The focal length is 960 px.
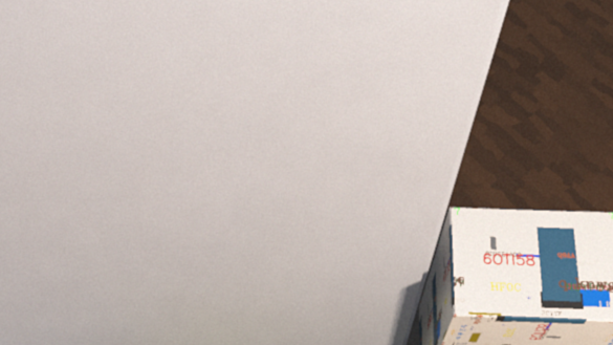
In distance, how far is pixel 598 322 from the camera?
48.7 cm

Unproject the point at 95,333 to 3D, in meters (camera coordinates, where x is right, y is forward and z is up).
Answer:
(-0.117, 0.531, -0.090)

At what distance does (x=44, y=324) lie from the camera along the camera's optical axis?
50.8cm

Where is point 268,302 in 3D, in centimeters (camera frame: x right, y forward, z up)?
(-2.0, 51.6, -7.0)

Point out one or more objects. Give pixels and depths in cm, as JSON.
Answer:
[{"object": "box", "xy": [524, 302], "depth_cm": 48.9}]

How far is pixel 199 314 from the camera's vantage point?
1.707 ft

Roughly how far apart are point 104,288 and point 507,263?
8.07 inches

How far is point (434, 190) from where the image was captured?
412 mm

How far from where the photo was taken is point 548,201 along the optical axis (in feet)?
4.902

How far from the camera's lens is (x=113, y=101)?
1.050 feet

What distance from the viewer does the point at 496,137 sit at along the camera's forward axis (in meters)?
1.545

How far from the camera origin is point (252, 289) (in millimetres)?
496
